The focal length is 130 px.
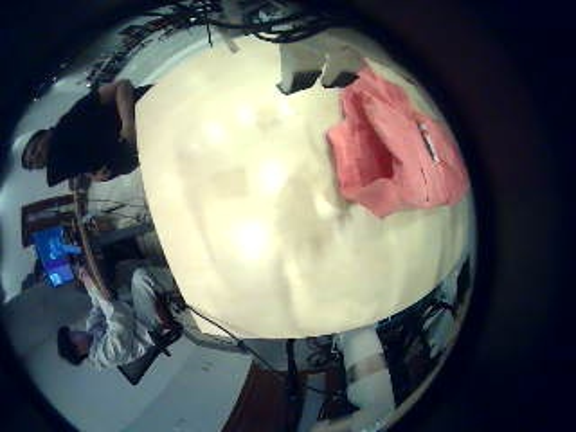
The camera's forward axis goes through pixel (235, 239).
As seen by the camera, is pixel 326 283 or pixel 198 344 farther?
pixel 198 344

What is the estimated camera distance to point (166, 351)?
731 mm

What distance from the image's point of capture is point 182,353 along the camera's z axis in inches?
55.45

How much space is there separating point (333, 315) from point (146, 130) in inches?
24.10

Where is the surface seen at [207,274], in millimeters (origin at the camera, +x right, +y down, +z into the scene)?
(-58, 75, 280)

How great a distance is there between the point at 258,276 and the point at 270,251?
5.5cm

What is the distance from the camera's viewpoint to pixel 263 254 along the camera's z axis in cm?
22.5

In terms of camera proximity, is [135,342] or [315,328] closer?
[315,328]

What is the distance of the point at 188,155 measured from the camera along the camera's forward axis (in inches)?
8.88

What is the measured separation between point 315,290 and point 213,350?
1.96m

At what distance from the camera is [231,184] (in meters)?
0.21

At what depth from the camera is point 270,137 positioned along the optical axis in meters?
0.17

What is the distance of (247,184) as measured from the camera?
0.669 ft

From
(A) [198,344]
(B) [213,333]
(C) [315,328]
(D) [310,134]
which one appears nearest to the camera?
(D) [310,134]

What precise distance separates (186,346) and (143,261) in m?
1.41

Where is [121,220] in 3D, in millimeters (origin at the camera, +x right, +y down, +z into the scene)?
(-1619, -273, 1547)

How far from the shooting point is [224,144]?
0.20 meters

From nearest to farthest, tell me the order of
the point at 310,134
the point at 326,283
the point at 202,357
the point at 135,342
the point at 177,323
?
the point at 310,134 < the point at 326,283 < the point at 135,342 < the point at 177,323 < the point at 202,357

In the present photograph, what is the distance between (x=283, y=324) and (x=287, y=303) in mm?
63

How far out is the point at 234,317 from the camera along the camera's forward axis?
288 millimetres

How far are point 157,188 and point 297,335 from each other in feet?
1.52

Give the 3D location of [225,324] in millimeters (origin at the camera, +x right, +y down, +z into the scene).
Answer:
(-24, 217, 306)

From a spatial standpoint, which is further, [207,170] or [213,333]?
[213,333]
